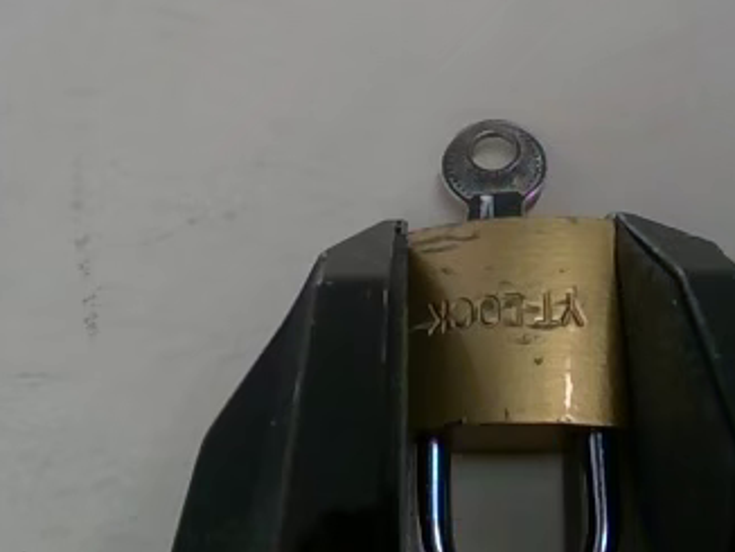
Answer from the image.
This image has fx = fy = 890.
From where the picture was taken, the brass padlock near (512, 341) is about 92 mm away.
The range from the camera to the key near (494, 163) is 109 mm.
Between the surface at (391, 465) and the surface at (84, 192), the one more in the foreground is the surface at (391, 465).
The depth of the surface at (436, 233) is 101 mm.
